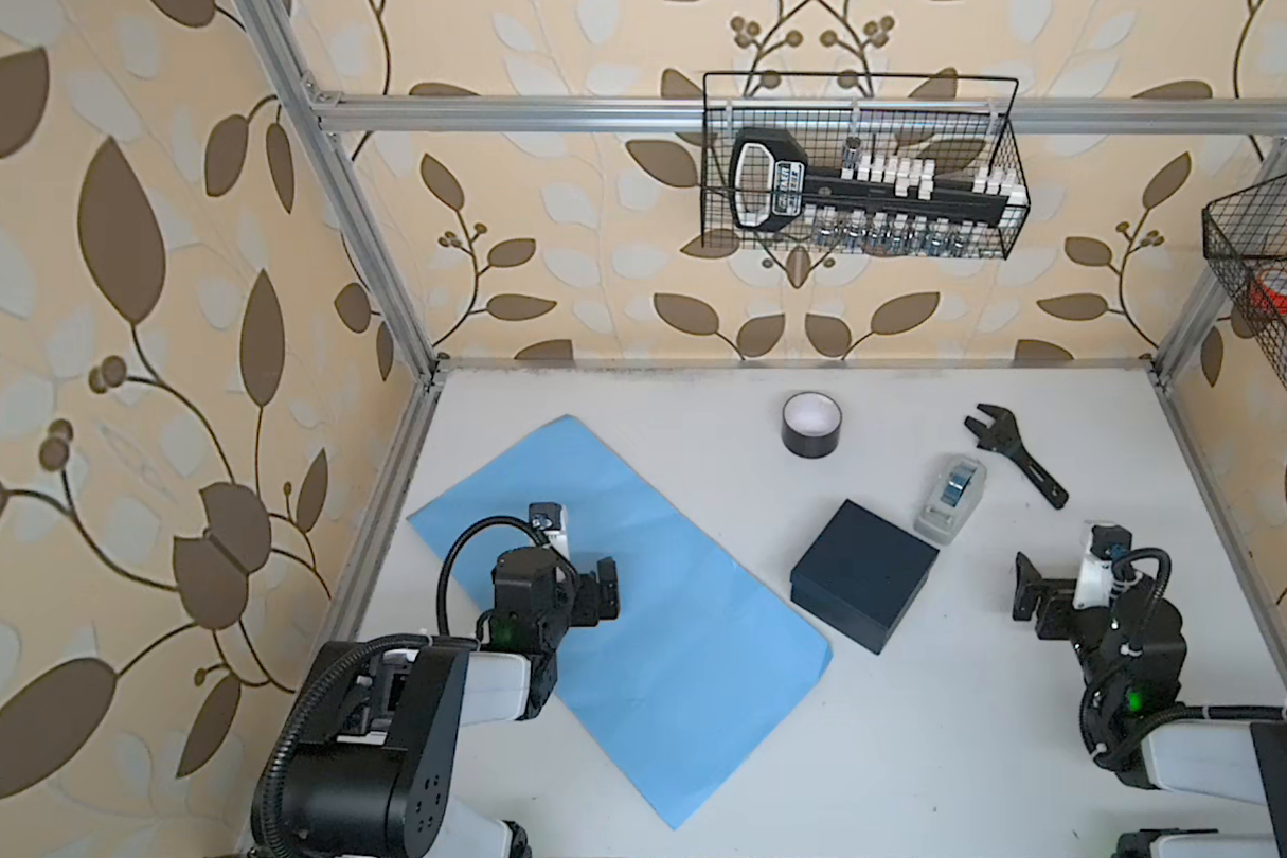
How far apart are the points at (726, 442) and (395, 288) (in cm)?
53.4
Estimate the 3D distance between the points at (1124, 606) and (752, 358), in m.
0.703
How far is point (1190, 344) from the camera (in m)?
1.194
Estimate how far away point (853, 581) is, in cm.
90.6
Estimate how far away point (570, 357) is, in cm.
125.9
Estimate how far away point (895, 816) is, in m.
0.818
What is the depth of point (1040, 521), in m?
1.048
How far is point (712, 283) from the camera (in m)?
1.142
